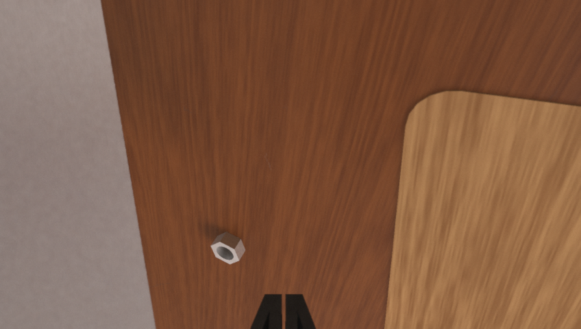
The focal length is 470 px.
> Camera view: the nut located at (231, 245) left or right of the gripper?
1. right 2. left
2
> Camera view: the surface at (515, 201) left or right of the gripper?
1. right 2. left
1
> Camera view: the surface at (175, 205) left or right of the gripper?
1. left 2. right
1
